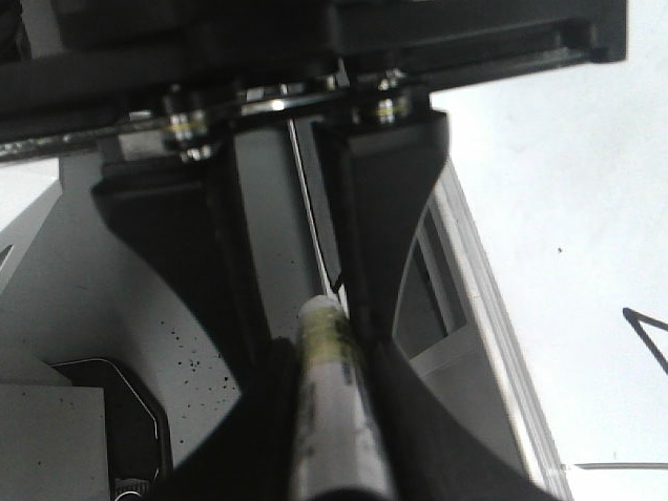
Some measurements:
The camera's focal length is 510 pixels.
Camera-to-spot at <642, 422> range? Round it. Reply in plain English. From the lens, the spot at <642, 422> is about 27 cm away.
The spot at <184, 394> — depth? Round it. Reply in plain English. The camera sees the spot at <184, 394> at a depth of 109 cm.
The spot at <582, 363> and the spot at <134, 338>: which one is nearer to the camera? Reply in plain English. Measured from the camera, the closer of the spot at <582, 363> and the spot at <134, 338> is the spot at <582, 363>.
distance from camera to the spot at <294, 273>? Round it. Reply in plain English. From the viewpoint of this photo, the spot at <294, 273> is 122 cm away.
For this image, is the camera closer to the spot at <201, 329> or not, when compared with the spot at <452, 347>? Nope
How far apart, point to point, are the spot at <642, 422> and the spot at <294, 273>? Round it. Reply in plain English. Going straight from the spot at <642, 422> to the spot at <294, 273> covers 99 cm.
